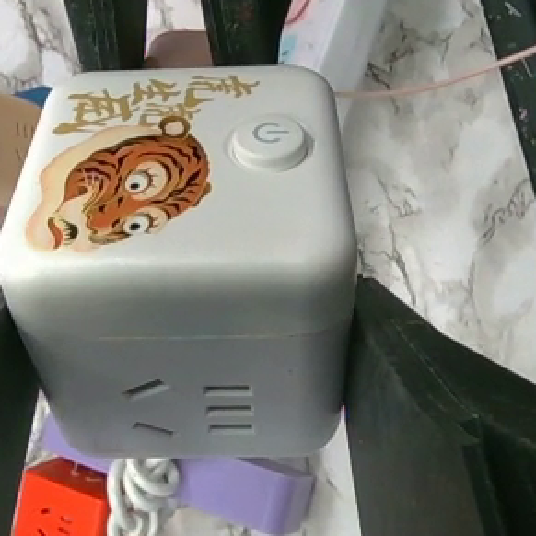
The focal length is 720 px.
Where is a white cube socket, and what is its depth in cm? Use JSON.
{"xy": [177, 244], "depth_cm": 10.7}
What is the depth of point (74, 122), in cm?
13.1
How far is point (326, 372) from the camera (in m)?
0.12
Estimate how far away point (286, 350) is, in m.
0.11
